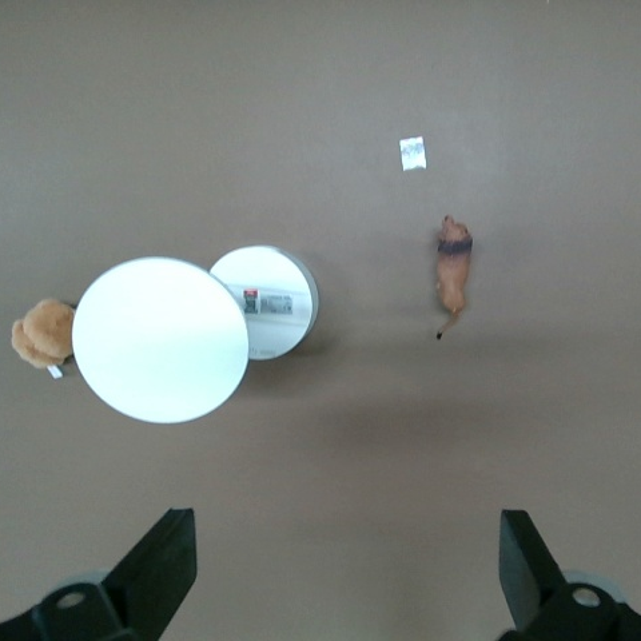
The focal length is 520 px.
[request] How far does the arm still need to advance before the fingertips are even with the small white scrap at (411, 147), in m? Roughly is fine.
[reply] 0.39m or so.
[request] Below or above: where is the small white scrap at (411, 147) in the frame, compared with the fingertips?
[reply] The small white scrap at (411, 147) appears above the fingertips in the frame.
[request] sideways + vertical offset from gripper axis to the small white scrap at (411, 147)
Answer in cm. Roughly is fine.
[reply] You'd move 4cm to the right and 21cm up.
